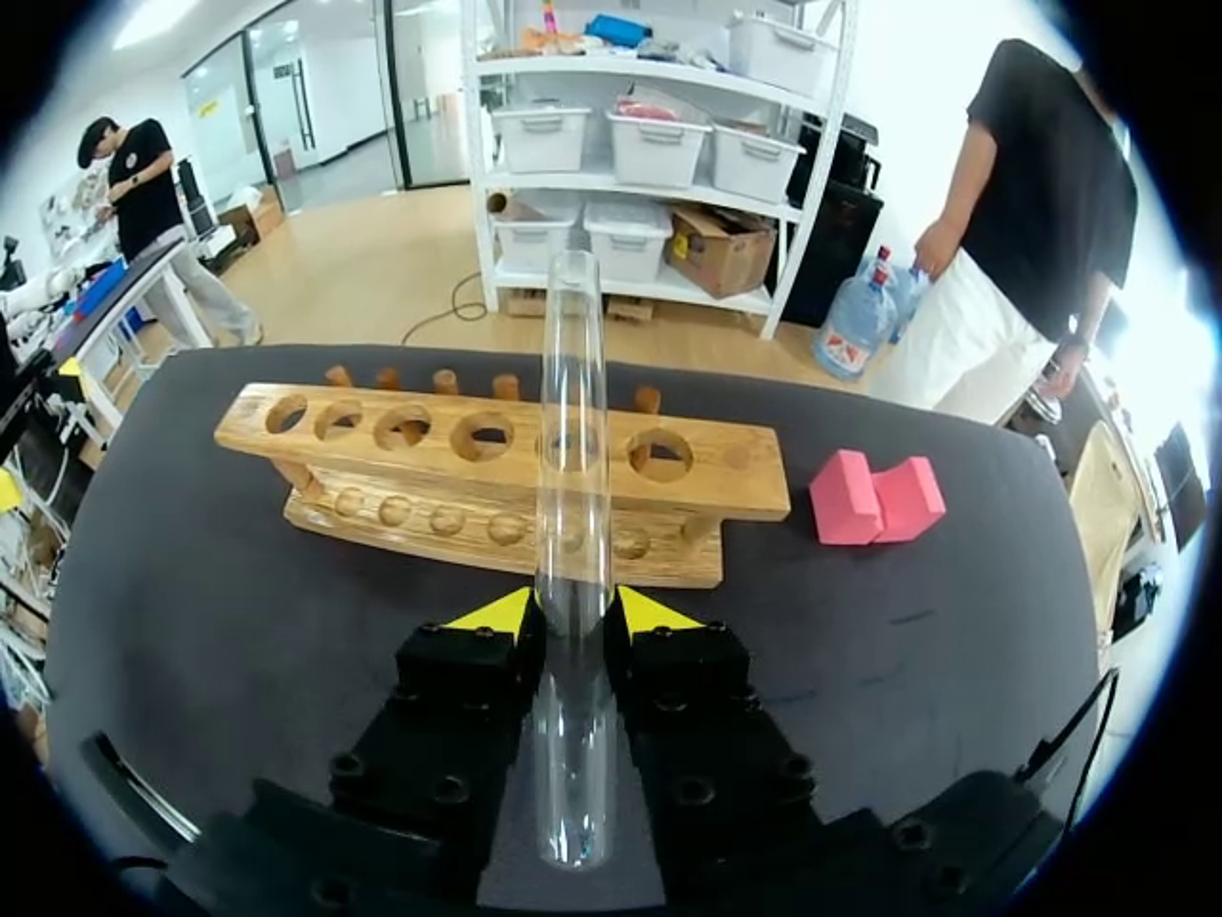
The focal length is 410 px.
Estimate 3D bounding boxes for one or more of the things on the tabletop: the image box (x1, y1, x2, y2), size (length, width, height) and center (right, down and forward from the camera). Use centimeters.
- pink block: [810, 451, 884, 544]; [4.4, 3.5, 3.9]; [13.9, 2.7, 20.6] cm

